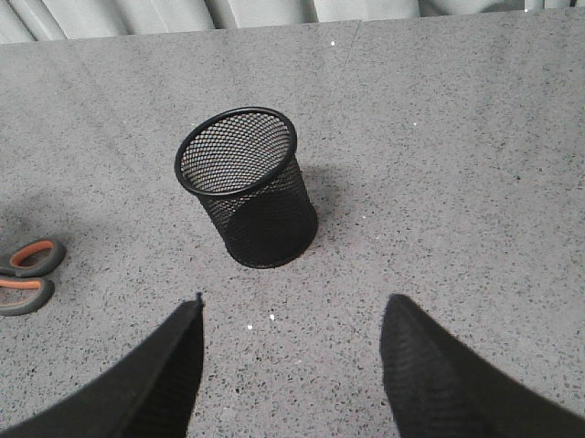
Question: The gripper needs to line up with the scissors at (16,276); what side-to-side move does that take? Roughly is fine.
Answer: Left by 25 cm

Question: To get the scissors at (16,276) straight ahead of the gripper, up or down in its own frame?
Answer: Down

